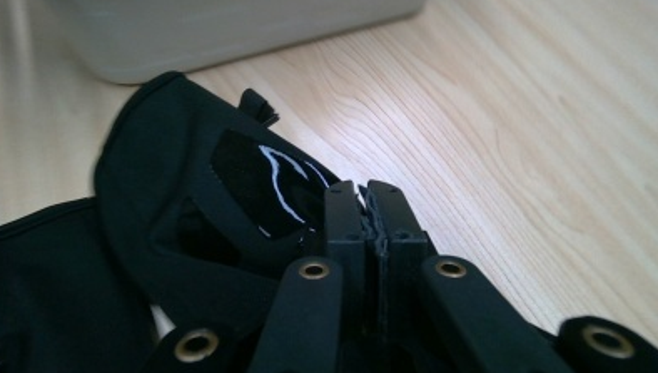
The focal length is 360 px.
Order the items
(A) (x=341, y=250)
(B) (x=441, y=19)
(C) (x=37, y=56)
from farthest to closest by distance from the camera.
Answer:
(B) (x=441, y=19), (C) (x=37, y=56), (A) (x=341, y=250)

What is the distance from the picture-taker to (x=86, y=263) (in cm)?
15.8

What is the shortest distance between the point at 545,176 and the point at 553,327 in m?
0.087

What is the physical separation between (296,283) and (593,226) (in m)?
0.205

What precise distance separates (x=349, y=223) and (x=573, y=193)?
18.7cm

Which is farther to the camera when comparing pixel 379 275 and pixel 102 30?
pixel 102 30

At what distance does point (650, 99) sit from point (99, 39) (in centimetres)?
35.5

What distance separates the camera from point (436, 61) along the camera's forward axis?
0.829 feet

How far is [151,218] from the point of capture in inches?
5.50

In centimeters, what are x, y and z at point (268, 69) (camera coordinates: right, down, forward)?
(-4.0, -7.6, 23.6)

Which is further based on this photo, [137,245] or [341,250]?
[137,245]

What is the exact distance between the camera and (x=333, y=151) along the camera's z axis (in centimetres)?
20.9

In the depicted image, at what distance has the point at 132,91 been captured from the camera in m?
0.221

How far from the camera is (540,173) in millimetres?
216

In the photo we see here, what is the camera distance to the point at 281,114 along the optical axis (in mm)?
219

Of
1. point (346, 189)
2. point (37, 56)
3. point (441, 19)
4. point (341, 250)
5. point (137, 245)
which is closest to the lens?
point (341, 250)

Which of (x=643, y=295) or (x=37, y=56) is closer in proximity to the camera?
(x=643, y=295)

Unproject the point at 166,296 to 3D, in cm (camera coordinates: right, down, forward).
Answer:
(-6.1, 4.1, 13.4)

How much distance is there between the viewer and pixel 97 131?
0.204m

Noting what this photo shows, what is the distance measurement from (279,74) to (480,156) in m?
0.135

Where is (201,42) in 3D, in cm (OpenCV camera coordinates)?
(-7.5, -8.4, 21.1)

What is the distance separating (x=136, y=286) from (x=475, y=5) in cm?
30.4

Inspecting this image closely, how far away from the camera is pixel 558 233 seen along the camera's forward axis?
0.650ft
